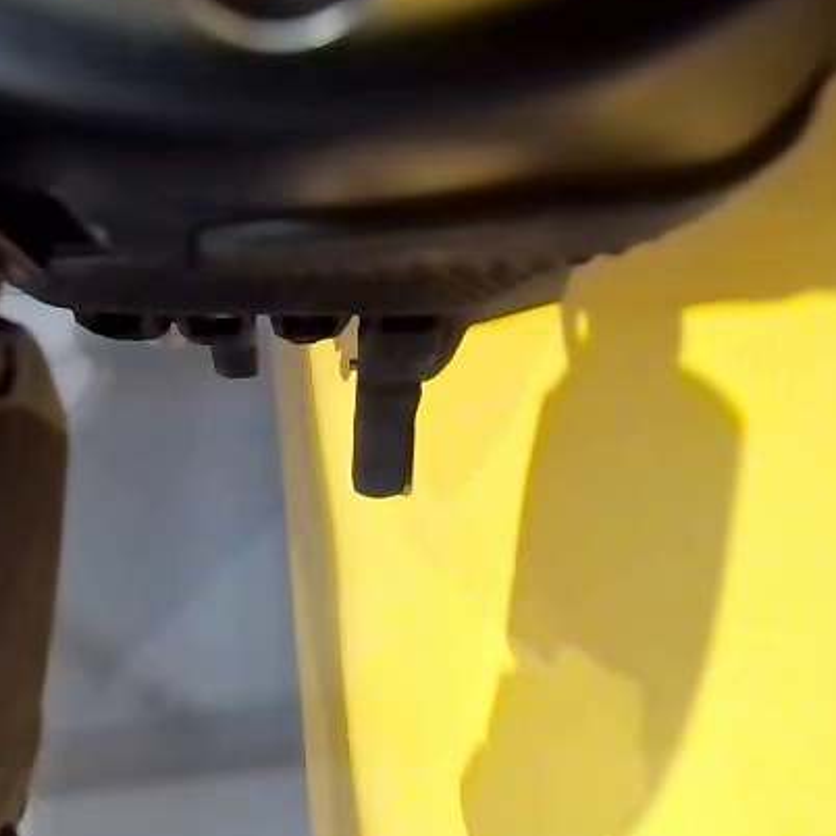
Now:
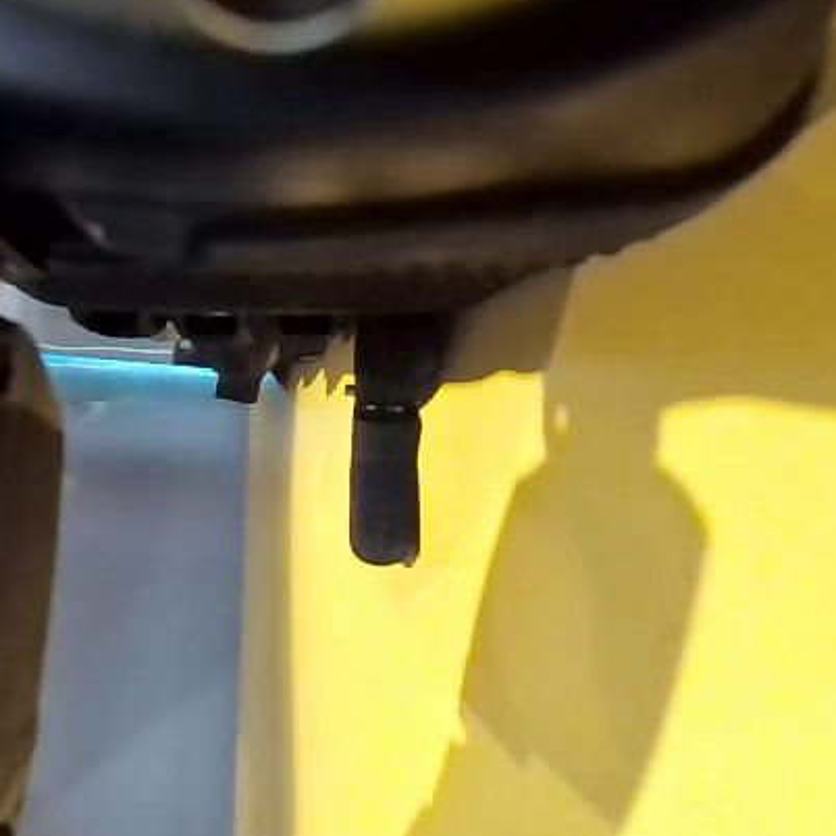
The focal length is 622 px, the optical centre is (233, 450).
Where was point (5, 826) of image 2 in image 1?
on the gripper
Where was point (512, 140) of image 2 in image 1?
on the gripper
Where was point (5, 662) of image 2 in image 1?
on the gripper
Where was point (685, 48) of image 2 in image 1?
on the gripper
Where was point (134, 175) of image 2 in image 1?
on the gripper
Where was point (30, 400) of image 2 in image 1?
on the gripper
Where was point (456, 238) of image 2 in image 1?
on the gripper
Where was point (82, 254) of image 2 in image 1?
on the gripper
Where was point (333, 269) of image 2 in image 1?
on the gripper
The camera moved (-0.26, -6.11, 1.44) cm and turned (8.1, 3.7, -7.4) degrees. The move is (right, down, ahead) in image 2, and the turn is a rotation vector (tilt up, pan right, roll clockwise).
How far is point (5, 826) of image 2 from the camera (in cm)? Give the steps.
Match in image 1: it moves with the camera, so can't triangulate
Estimated depth ≈ 7.1 cm
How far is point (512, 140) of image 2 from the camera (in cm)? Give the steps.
Match in image 1: it moves with the camera, so can't triangulate
Estimated depth ≈ 4.9 cm
